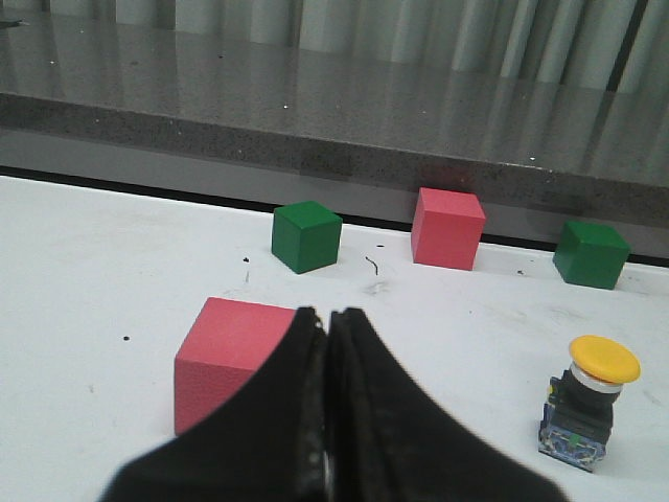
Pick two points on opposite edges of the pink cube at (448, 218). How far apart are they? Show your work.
Real size ~ 7.8 cm
Edges: (442, 265), (453, 192)
Size in the image = sqrt((453 - 442)**2 + (265 - 192)**2) = 74 px
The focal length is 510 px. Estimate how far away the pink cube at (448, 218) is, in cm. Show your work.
Distance = focal length * real size / size in the image = 510 * 7.8 / 74 = 53.8 cm
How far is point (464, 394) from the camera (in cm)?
36.2
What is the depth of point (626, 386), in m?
0.391
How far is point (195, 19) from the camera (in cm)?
111.3
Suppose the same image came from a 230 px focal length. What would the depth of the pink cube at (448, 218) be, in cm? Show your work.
Distance = focal length * real size / size in the image = 230 * 7.8 / 74 = 24.2 cm
